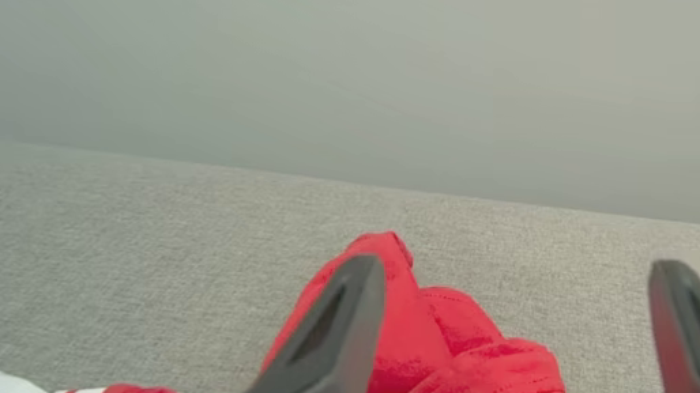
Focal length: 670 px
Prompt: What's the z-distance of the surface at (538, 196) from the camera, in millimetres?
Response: ~621 millimetres

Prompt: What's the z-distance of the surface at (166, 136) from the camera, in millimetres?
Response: ~731 millimetres

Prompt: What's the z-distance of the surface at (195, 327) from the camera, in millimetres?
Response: ~312 millimetres

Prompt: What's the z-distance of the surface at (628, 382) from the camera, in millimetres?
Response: ~270 millimetres

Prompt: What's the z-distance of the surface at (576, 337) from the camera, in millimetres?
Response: ~297 millimetres

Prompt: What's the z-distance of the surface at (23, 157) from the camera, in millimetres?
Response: ~486 millimetres

